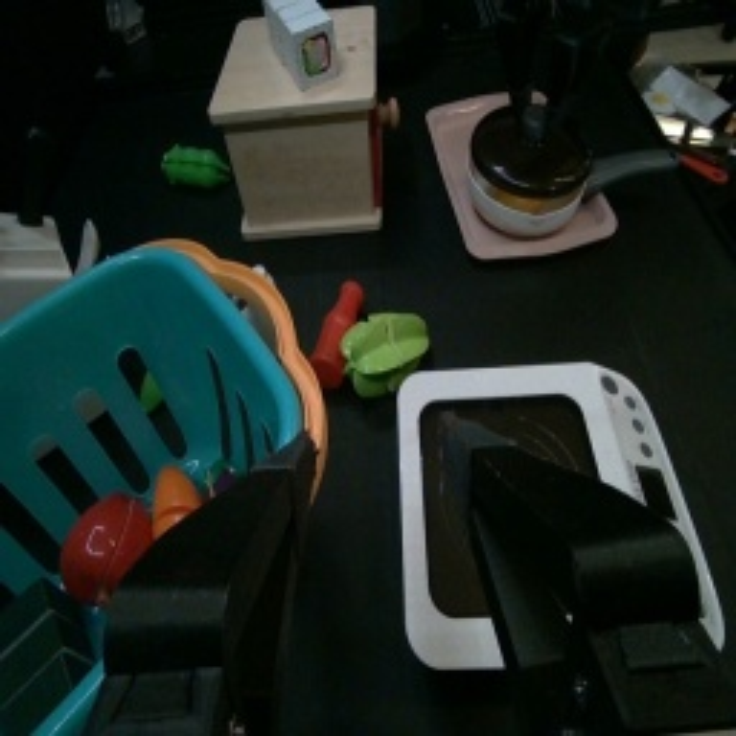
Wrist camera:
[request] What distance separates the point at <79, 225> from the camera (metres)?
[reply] approximately 0.482 metres
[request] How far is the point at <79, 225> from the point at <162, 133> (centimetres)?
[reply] approximately 13.7 centimetres
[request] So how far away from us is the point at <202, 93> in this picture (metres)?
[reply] approximately 0.590 metres
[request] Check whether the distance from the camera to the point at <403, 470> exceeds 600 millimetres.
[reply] no
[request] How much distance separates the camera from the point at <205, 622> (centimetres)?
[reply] approximately 6.9 centimetres
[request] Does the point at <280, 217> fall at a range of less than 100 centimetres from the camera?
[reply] yes
